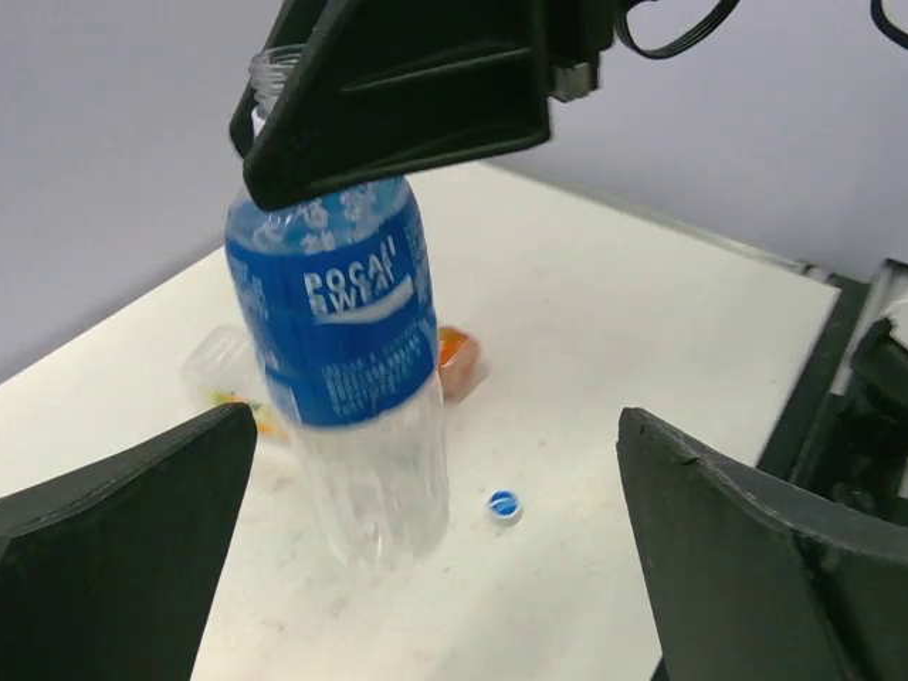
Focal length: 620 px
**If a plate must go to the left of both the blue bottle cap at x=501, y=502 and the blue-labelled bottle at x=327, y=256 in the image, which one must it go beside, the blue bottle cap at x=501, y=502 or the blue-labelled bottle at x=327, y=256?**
The blue-labelled bottle.

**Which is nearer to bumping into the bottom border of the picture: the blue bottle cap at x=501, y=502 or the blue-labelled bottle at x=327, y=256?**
The blue bottle cap.

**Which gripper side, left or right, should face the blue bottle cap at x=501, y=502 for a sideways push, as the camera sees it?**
Right.

